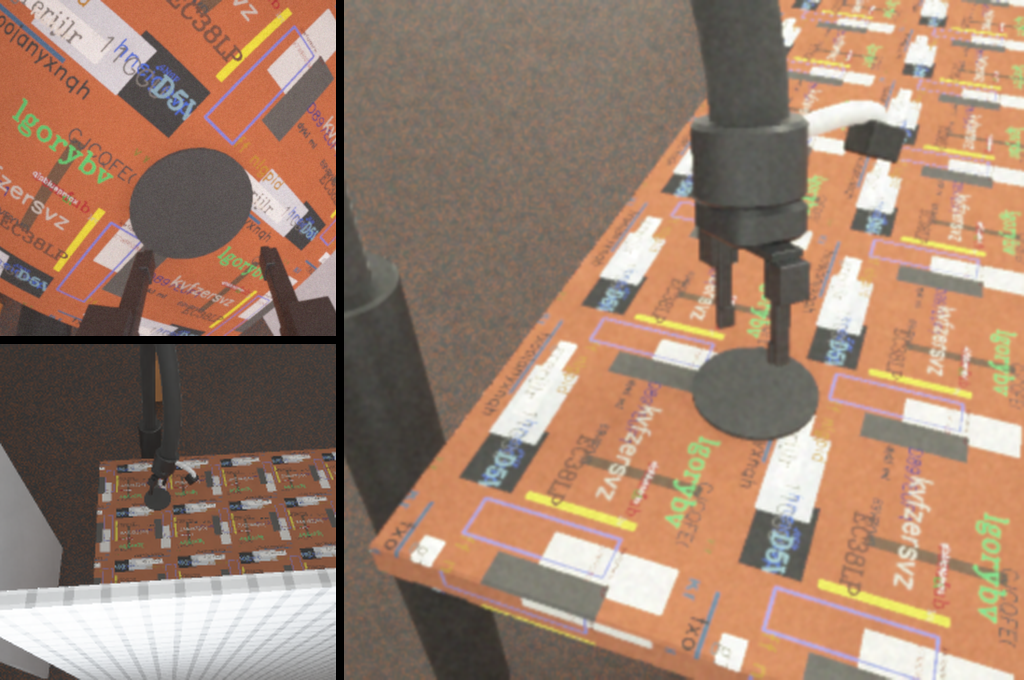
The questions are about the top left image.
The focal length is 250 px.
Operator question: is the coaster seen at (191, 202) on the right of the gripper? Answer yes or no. no
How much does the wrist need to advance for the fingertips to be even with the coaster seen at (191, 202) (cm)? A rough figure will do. 4 centimetres
